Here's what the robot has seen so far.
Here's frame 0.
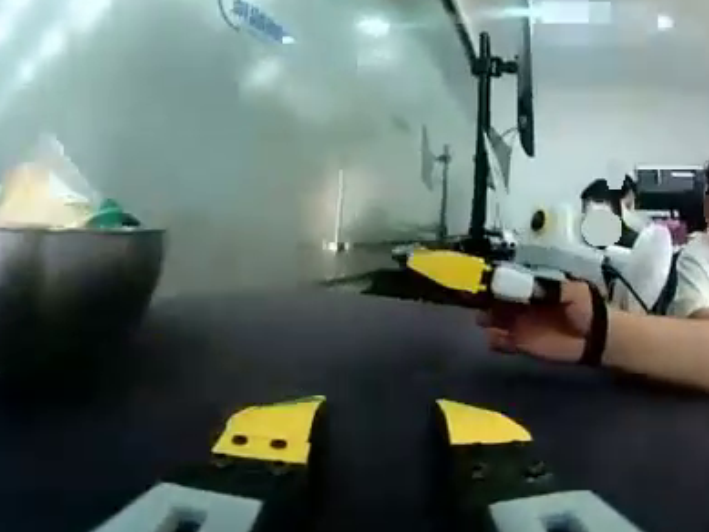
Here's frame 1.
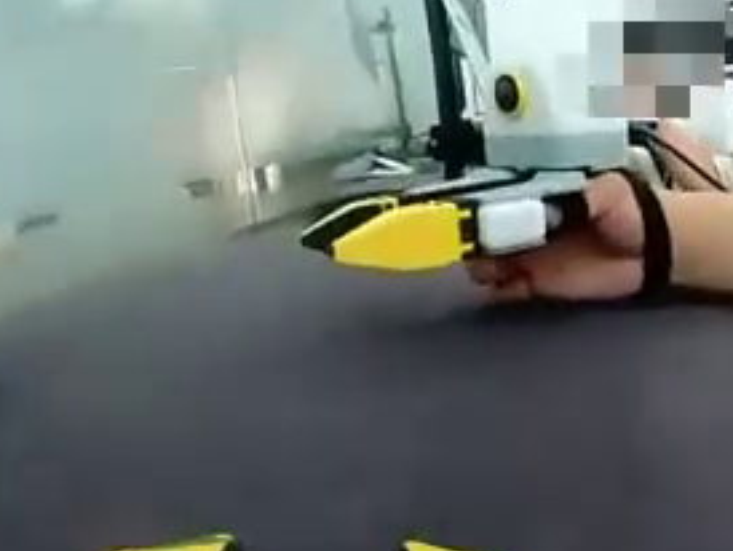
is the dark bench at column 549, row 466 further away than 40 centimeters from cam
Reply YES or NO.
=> NO
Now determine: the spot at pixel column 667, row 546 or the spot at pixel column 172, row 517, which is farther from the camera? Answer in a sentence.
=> Comparing the spot at pixel column 172, row 517 and the spot at pixel column 667, row 546, the more distant object is the spot at pixel column 172, row 517.
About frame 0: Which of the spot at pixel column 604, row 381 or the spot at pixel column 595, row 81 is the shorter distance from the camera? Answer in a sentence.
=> The spot at pixel column 604, row 381 and the spot at pixel column 595, row 81 differ in depth, and the closer of them is the spot at pixel column 604, row 381.
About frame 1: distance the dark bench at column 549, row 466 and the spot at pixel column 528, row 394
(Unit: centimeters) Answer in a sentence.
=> Going straight from the dark bench at column 549, row 466 to the spot at pixel column 528, row 394 covers 5.7 centimeters.
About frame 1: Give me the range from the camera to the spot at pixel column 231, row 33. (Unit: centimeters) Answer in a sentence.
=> The spot at pixel column 231, row 33 lies at roughly 93.1 centimeters from the camera.
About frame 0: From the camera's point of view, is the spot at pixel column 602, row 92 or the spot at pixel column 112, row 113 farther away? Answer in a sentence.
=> Of the spot at pixel column 112, row 113 and the spot at pixel column 602, row 92, the camera is farther from the spot at pixel column 602, row 92.
